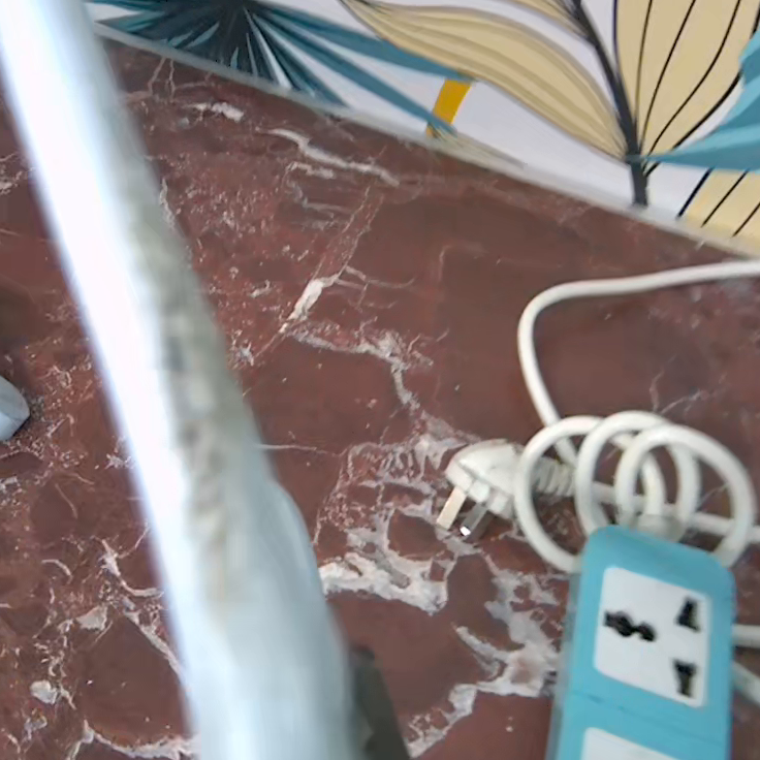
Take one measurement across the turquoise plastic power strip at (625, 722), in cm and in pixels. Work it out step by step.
Physical span ~ 5.5 cm
Edges: (553, 719), (730, 728)
Span in pixels = sqrt((730 - 553)**2 + (728 - 719)**2) = 177 px
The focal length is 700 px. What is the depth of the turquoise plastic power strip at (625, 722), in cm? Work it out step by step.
Depth = focal length * physical span / span in pixels = 700 * 5.5 / 177 = 21.8 cm
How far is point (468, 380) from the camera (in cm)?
38.0
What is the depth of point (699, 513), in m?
0.31
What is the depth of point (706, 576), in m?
0.25
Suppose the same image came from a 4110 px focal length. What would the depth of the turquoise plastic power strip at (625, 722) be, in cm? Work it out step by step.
Depth = focal length * physical span / span in pixels = 4110 * 5.5 / 177 = 127.7 cm
